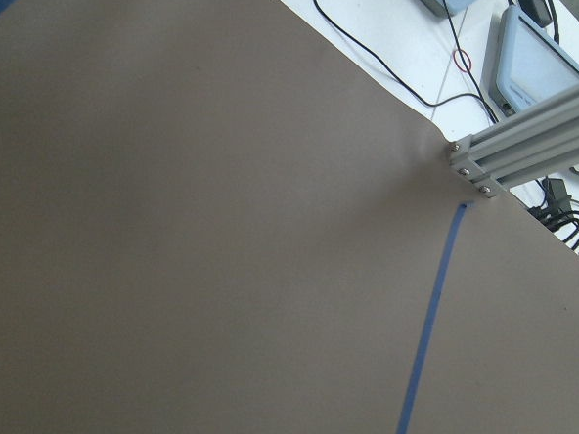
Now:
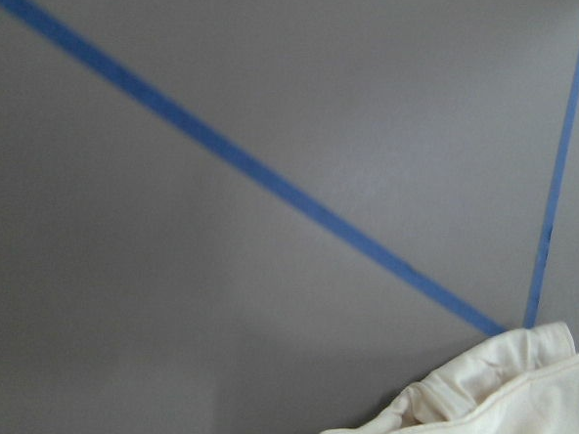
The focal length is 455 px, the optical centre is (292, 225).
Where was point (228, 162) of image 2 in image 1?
out of view
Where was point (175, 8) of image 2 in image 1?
[9, 358]
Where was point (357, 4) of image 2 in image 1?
[205, 298]
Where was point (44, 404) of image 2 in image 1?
out of view
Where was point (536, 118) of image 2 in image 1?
[388, 363]
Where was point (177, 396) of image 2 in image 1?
out of view
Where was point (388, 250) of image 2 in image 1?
out of view
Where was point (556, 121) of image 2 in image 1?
[410, 359]
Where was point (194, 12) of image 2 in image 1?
[29, 357]
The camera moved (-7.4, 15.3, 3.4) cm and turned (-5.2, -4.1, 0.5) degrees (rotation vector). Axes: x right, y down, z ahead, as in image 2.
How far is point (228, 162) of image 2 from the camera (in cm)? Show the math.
Match in image 1: out of view, so can't triangulate
Depth ≈ 21.7 cm
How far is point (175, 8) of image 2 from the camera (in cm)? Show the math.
Match in image 1: (9, 358)
Lens distortion: small
Corrected for the turn = (9, 358) rotated by (5.2, 4.1, -0.5) degrees = (59, 312)
Disparity in y = 312 − 8 = 304 px
Pixels from centre = 312 − 225 = 87 px
Depth = (focal length × move down − pixels from centre × move ahead) ÷ disparity = (455 × 15.3 − 87 × 3.4) ÷ 304 = (6961.5 − 295.8) ÷ 304 = 6665.7 ÷ 304 = 21.9 cm
